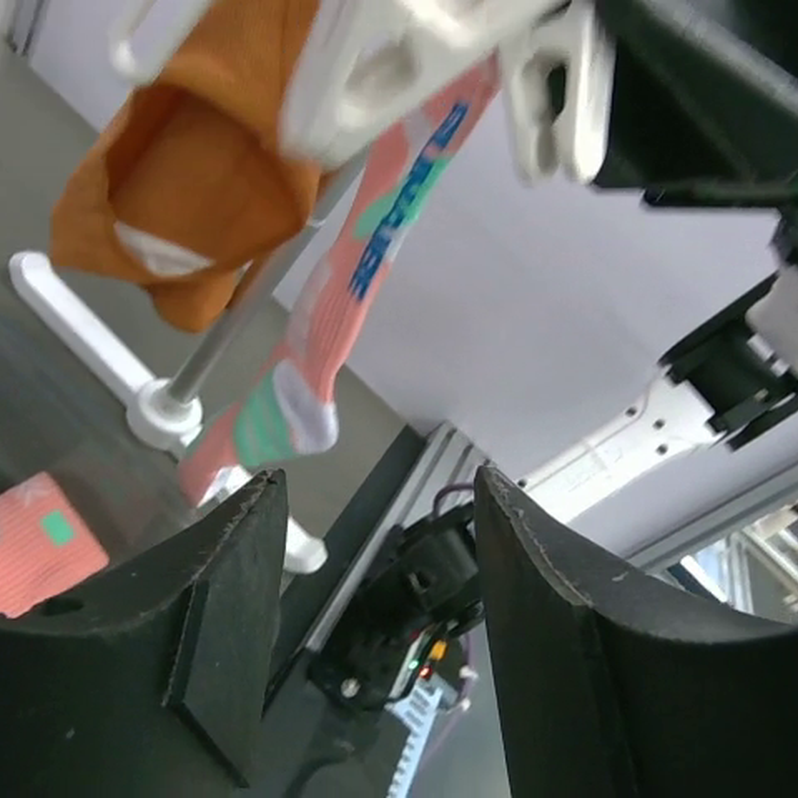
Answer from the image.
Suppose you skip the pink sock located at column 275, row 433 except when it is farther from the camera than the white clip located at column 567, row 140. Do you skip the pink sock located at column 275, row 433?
No
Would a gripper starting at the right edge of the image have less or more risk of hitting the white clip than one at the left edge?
More
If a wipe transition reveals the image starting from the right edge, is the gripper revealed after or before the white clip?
After
